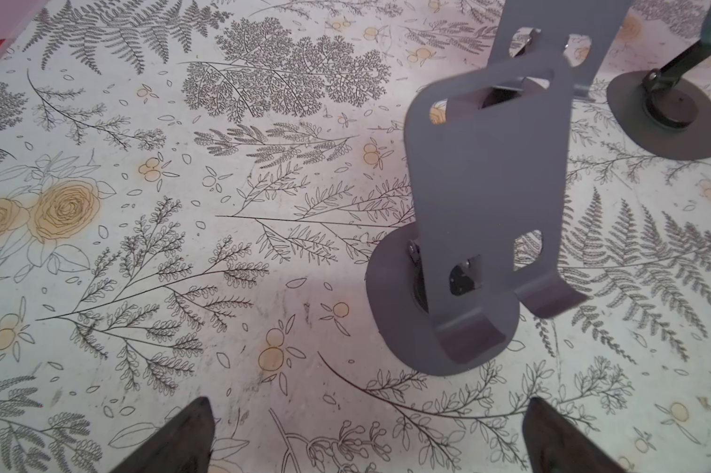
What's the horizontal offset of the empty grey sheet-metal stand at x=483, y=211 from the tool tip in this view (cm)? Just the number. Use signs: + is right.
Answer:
3.9
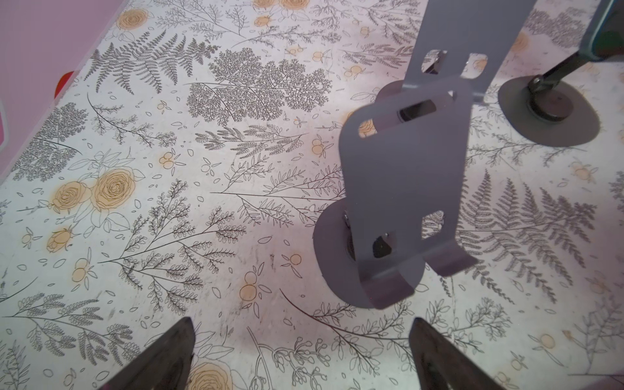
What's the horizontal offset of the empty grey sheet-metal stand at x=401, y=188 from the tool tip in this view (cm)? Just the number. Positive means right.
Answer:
4.4
